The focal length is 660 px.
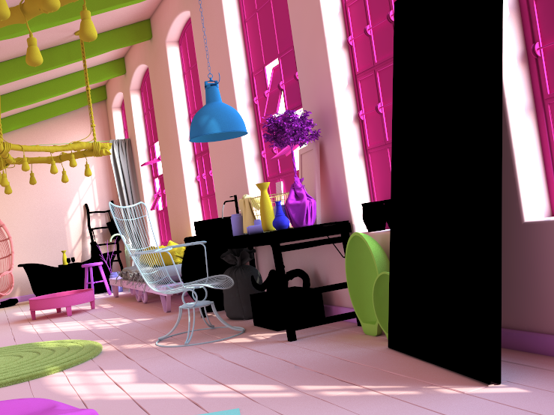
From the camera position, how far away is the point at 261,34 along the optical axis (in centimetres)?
683

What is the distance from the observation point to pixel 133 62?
11051 mm

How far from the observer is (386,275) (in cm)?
443

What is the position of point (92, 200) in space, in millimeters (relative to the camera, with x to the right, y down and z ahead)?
(-3761, -145, 13412)

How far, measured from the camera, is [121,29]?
9621 millimetres

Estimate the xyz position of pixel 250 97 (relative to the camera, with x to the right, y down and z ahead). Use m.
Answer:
(-0.29, -1.20, 7.18)

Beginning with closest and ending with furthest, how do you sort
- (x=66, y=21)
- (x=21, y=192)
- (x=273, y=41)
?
(x=273, y=41) → (x=66, y=21) → (x=21, y=192)

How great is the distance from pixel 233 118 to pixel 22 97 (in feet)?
21.5

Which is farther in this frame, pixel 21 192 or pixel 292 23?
pixel 21 192

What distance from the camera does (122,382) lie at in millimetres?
4243

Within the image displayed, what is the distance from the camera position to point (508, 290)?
3754 millimetres

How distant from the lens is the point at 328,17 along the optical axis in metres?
5.26

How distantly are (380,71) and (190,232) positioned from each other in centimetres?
489

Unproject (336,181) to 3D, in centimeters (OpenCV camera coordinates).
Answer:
(48, -21, 534)

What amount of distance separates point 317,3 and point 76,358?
11.1 ft

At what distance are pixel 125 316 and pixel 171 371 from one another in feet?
12.1

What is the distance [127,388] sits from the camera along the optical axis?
405cm

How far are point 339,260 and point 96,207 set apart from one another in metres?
9.01

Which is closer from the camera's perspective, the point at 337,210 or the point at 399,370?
the point at 399,370

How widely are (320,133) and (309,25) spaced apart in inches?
34.9

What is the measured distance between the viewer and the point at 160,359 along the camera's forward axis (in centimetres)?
484

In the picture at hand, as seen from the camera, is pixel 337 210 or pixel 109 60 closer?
pixel 337 210

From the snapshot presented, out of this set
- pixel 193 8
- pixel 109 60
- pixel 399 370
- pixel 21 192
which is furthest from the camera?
pixel 21 192
